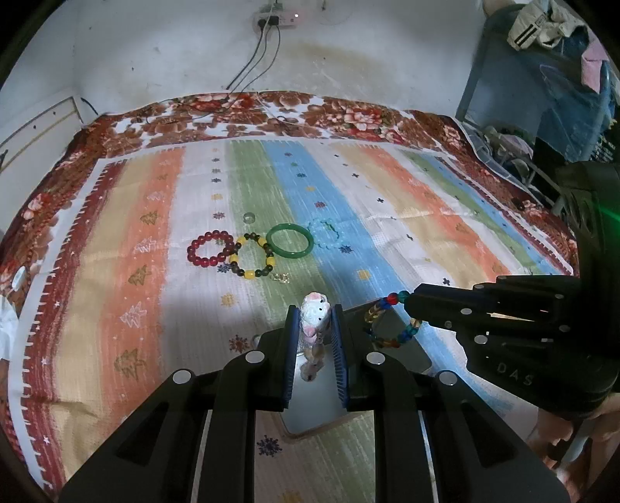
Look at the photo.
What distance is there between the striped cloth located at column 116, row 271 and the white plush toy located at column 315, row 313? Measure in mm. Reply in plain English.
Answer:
The direct distance between the striped cloth located at column 116, row 271 and the white plush toy located at column 315, row 313 works out to 330 millimeters.
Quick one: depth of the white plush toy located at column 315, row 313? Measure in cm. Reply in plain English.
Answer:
The z-distance from the camera to the white plush toy located at column 315, row 313 is 12.0 centimeters.
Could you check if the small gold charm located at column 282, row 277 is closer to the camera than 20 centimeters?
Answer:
no
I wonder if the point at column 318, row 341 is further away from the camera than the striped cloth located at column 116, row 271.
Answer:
no
